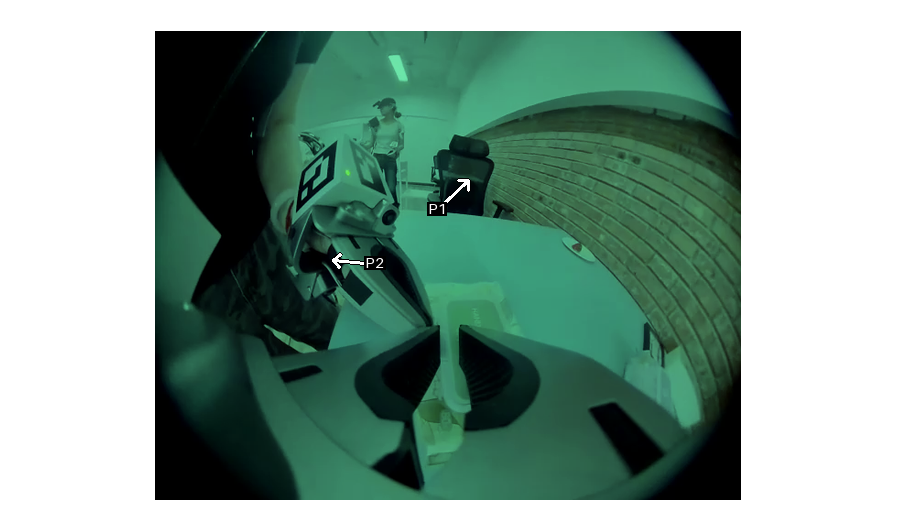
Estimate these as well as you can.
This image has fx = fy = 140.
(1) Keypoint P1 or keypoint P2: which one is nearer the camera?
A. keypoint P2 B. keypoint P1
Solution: A
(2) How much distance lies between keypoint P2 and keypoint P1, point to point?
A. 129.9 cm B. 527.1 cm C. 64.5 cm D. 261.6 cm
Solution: A
